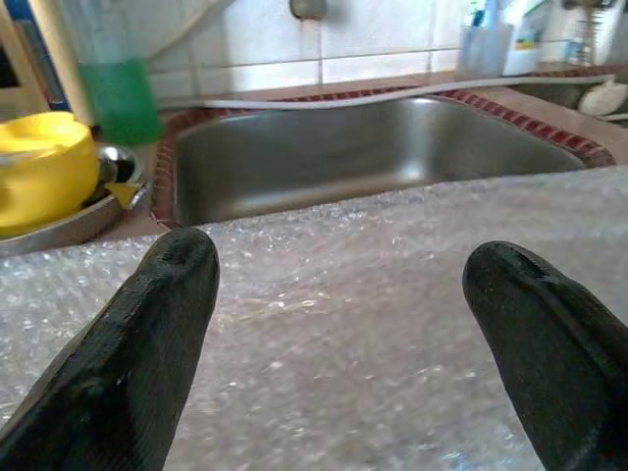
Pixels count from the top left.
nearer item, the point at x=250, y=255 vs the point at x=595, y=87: the point at x=250, y=255
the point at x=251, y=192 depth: 22.9 in
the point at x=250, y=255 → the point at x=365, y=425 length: 4.3 in
